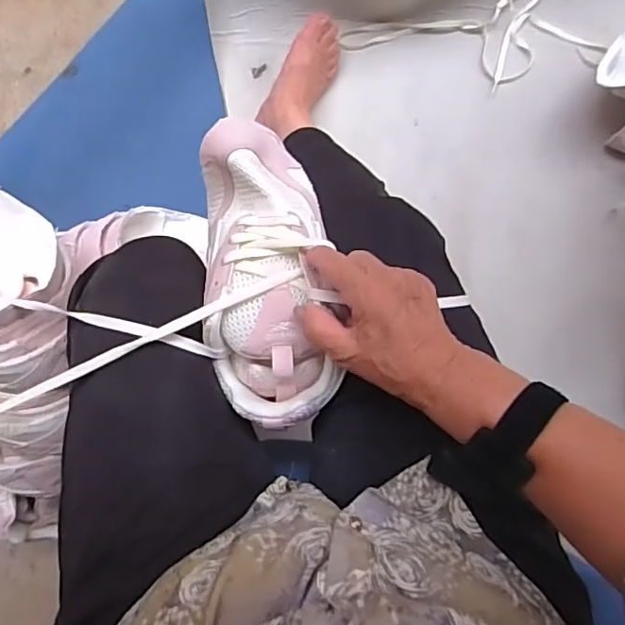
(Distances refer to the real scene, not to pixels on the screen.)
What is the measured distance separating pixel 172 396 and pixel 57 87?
0.57m

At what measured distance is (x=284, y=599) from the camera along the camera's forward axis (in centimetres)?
30.8

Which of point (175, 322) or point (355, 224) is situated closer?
point (175, 322)

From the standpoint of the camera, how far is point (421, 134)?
798mm

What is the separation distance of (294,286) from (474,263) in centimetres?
44.1

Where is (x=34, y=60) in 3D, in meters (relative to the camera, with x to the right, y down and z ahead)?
(-0.427, -0.386, 0.804)

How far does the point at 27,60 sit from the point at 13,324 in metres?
0.53

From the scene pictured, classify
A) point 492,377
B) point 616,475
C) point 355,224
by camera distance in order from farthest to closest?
1. point 355,224
2. point 492,377
3. point 616,475

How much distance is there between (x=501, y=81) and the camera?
809 mm

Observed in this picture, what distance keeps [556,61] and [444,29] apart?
0.17m

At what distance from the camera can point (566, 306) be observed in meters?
0.78

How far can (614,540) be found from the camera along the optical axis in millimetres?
296

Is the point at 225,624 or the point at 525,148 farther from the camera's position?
the point at 525,148

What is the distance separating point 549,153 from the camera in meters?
0.81

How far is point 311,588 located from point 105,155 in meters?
0.67

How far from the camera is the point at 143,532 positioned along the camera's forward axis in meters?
0.37

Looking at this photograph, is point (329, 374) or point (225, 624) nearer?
point (225, 624)

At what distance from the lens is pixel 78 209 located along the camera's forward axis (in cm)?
78.7

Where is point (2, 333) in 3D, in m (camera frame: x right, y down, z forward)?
(-0.282, 0.019, 0.489)

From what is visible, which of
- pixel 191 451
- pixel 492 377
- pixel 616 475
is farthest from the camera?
pixel 191 451

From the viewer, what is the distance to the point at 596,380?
0.76 m

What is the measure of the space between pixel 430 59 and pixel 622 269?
1.283 feet

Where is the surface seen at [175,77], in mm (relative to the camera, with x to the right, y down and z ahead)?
(-196, -335, 766)
